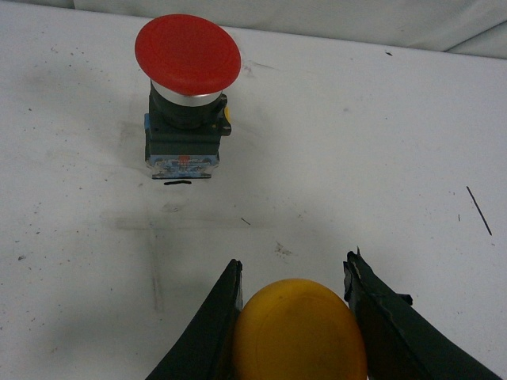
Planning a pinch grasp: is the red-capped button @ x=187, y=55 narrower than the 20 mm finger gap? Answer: No
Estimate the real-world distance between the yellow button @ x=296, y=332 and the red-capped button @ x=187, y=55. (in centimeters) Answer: My estimate is 9.7 cm.
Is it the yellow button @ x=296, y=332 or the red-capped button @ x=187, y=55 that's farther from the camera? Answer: The red-capped button, by depth.
